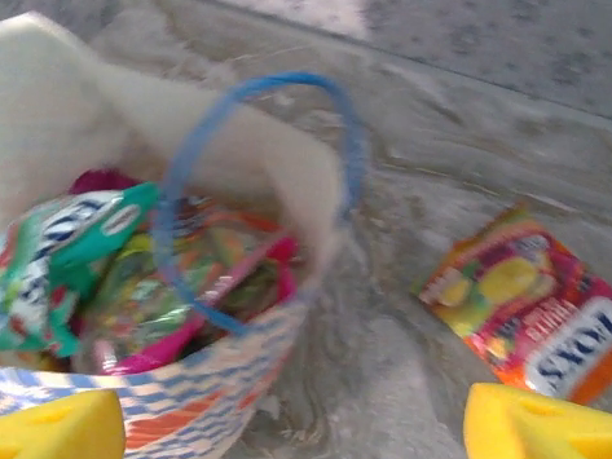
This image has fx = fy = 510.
Turning the image 90 degrees counterclockwise, in which half would the teal-white packet near x=54, y=261 land, top or bottom?
A: bottom
B: top
A

If you number the objects in this photo along a horizontal line so that the small orange packet near x=533, y=308 gets a smaller number than the teal-white packet near x=54, y=261, do you start counting from the right or left?
A: right
B: left
A

Would telling the robot to swing its gripper leftward in the camera frame send it toward it or away from it, with respect to the small orange packet near x=533, y=308?
A: away from it
B: toward it
A

